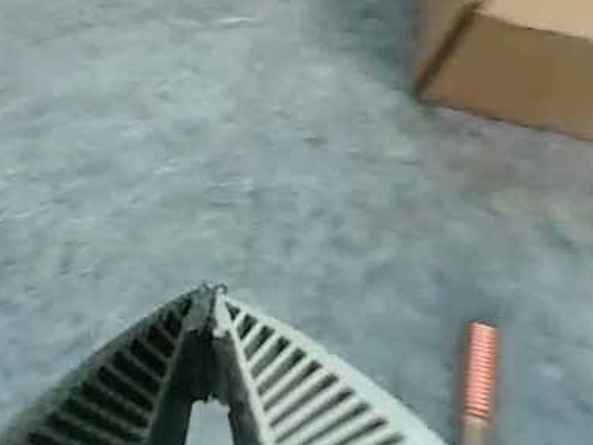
Compute the norm of the vector from pixel (578, 225) to pixel (8, 338). Use cm. Round it. 19cm
Of the two, pixel (479, 381) and pixel (303, 75), which one is farther back? Pixel (303, 75)
Verify: pixel (276, 347) has smaller depth from the camera than pixel (578, 225). True or false? True
How far from pixel (543, 386) is pixel (303, 75)? Use cm. Round it. 13cm
Quick check: how far is pixel (511, 270) from pixel (276, 347)? Use cm. Round it. 14cm
Depth of pixel (8, 338) from the viewer? Use cm. Round it. 19cm
Is pixel (543, 386) less than 51cm out from the lens? True or false? True
